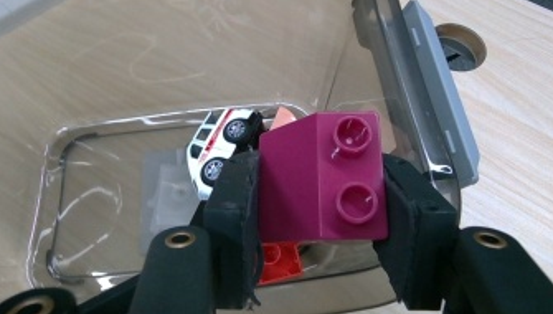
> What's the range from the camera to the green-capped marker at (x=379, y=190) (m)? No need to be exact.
Not found
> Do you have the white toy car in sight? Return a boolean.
True
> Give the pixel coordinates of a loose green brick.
No loose green brick in view
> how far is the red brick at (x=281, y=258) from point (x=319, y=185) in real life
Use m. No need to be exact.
0.13
